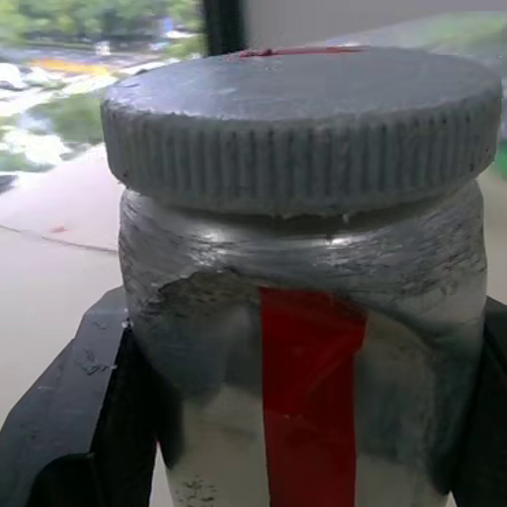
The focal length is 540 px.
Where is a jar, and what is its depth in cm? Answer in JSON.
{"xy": [304, 250], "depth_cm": 5.8}
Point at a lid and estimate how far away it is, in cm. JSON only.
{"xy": [350, 129], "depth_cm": 5.4}
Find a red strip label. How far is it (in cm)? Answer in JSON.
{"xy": [310, 332], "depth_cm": 6.0}
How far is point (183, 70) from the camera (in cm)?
7.5
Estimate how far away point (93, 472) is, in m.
0.06
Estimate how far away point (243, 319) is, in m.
0.06
